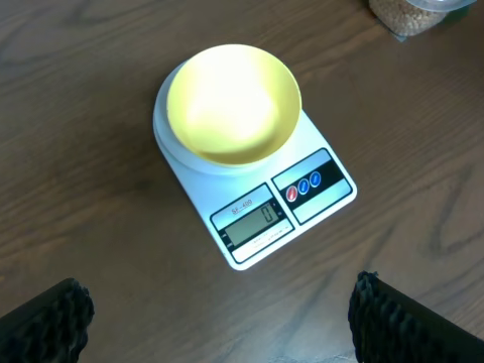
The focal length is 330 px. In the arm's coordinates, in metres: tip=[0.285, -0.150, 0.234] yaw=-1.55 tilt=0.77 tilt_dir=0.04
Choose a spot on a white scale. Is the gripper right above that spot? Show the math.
White scale: pixel (262, 201)
Where the gripper would land: (224, 292)
Offset right in the image ≈ 0.038 m
Offset up in the image ≈ 0.088 m
Image right, in the arm's axes = (cos(yaw), sin(yaw)) = (cos(-1.55), sin(-1.55)) = (0.021, -1.000)
Image up, in the arm's axes = (-sin(yaw), cos(yaw)) = (1.000, 0.021)
Move = offset right × image right + offset up × image up = 0.038 × (0.021, -1.000) + 0.088 × (1.000, 0.021) = (0.089, -0.036) m
New position = tip + move = (0.285, -0.150) + (0.089, -0.036) = (0.374, -0.186) m
Distance to move = √(0.089² + (-0.036)²) = 0.096 m
Lined up (within 0.02 m)? 0.096 ≥ 0.02, so no
